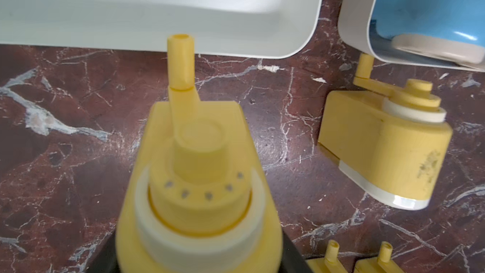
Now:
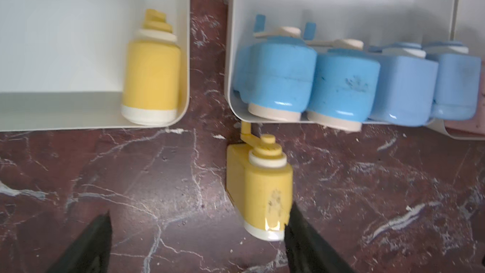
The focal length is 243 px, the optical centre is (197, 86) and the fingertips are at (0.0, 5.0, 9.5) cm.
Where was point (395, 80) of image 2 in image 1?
out of view
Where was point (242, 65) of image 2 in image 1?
out of view
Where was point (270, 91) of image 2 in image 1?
[458, 16]
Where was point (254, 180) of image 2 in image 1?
[402, 137]
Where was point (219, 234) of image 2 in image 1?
[299, 190]
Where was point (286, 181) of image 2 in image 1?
[445, 141]
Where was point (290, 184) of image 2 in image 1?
[446, 145]
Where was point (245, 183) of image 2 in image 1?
[381, 139]
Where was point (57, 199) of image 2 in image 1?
[122, 141]
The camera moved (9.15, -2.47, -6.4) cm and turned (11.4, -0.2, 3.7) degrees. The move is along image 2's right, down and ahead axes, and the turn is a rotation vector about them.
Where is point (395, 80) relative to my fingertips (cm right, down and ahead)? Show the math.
Same point in image 1: out of view, so can't triangulate
Estimated depth ≈ 23.4 cm
Right of the camera ≈ 19.2 cm
Down from the camera ≈ -0.5 cm
From the fingertips = (right, down, depth) − fingertips = (19.2, -0.5, 23.4) − (0.0, 5.0, 9.5) = (19.2, -5.5, 13.9) cm
Is that point where the fingertips would close? no
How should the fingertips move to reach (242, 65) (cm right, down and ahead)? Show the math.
Same point in image 1: out of view, so can't triangulate
Estimated depth ≈ 25.3 cm
Right of the camera ≈ 4.7 cm
Down from the camera ≈ -2.0 cm
From the fingertips = (right, down, depth) − fingertips = (4.7, -2.0, 25.3) − (0.0, 5.0, 9.5) = (4.7, -7.0, 15.8) cm
Is that point where the fingertips would close? no
